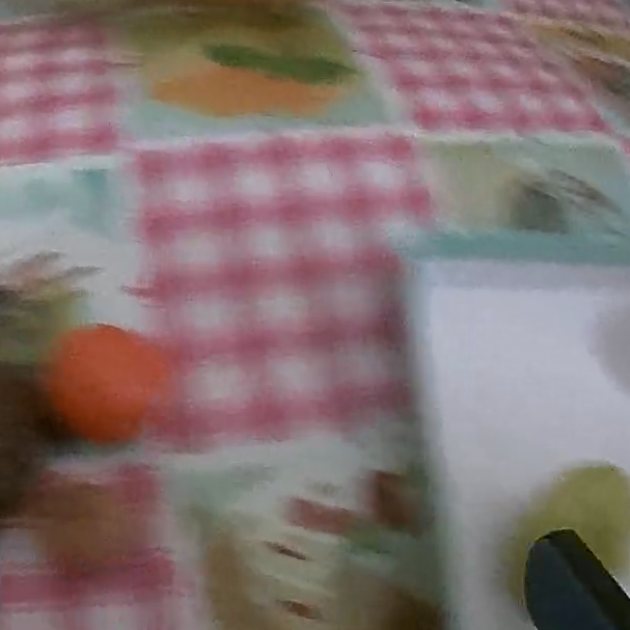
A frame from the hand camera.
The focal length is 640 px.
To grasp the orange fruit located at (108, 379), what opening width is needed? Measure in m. 0.034m wide.
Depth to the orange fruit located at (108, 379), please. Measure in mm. I'd say 176mm.
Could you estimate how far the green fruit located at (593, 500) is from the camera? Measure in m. Approximately 0.162m.
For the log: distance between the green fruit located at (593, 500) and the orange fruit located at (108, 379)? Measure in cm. Looks like 14.4cm.
